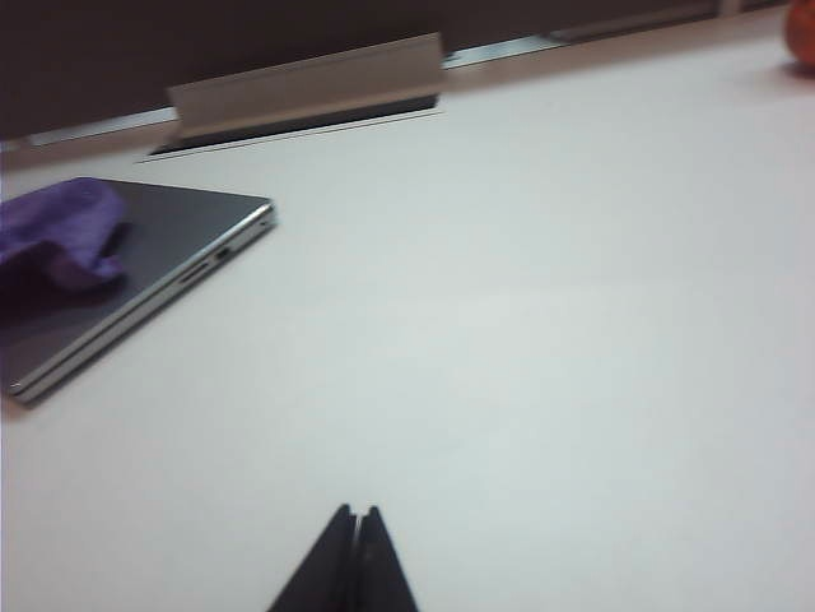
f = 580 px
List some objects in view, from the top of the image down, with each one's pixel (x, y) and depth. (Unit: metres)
purple cloth: [64, 228], 0.447 m
gray laptop: [167, 239], 0.465 m

